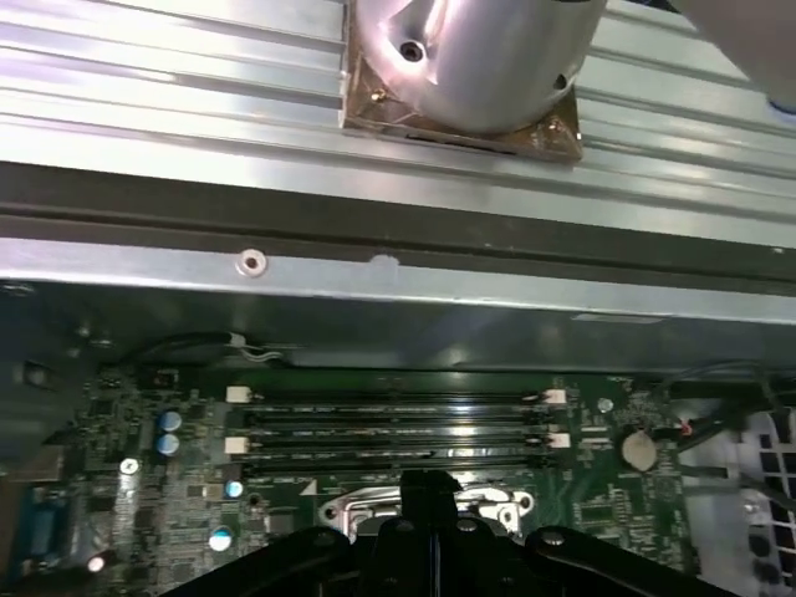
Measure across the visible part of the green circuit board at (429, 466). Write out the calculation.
Actual size ≈ 29.0 cm
Opposite edges: (71, 485), (676, 454)
Size in pixels = √((676 - 71)² + (485 - 454)²) = 606 px
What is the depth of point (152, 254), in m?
0.079
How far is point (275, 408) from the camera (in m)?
0.218
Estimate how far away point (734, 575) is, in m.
0.272
